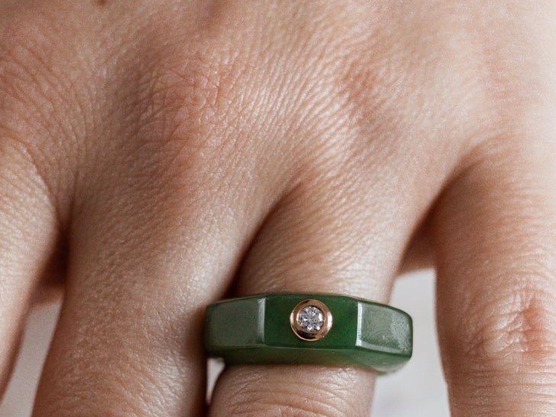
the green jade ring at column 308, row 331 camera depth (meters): 0.226
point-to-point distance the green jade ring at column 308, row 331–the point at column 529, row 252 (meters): 0.036
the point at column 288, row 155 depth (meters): 0.244
